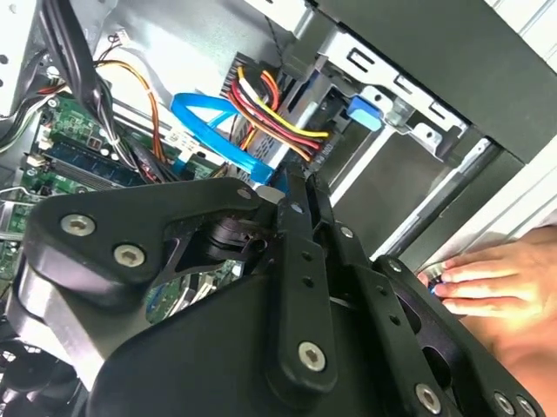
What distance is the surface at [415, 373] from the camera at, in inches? It's 2.7in away.
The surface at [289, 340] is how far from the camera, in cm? 6.3cm.
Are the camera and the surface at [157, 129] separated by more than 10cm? yes
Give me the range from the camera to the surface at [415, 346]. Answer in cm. The depth is 7.7cm.
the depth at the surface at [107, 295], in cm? Looks like 6.5cm.
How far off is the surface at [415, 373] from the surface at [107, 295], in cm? Roughly 6.3cm.
